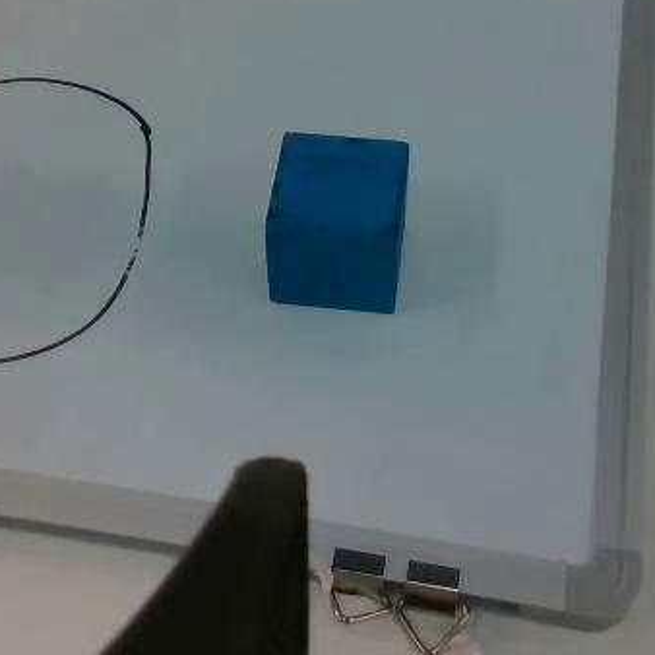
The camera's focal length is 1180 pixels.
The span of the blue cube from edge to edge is 0.05 m.
